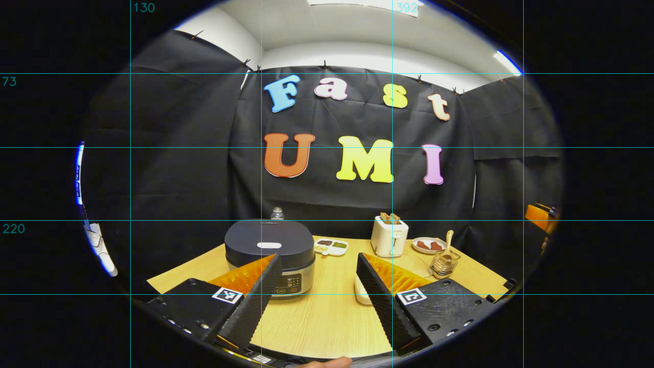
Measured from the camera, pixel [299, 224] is 18.5 inches away.
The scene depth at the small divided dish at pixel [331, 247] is 27.3 inches.
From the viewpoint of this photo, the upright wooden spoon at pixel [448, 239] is 18.7 inches away.
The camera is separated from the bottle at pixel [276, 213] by 26.8 inches.
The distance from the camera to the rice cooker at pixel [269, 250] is 10.9 inches.
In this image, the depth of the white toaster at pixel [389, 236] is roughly 23.3 inches.
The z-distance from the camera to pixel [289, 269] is 11.0 inches.
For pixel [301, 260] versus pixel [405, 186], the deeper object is pixel [405, 186].
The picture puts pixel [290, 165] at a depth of 37.7 inches.
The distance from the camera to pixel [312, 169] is 37.6 inches.
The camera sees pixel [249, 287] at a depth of 3.1 inches.
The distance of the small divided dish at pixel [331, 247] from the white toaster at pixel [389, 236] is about 10.5 inches.
